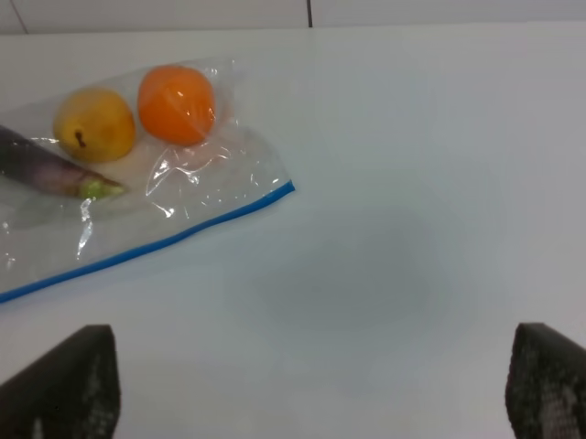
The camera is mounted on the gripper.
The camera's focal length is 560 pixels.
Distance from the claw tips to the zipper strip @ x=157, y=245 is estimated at 36.8 cm.
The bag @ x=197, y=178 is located 41.1 cm from the end effector's fingertips.
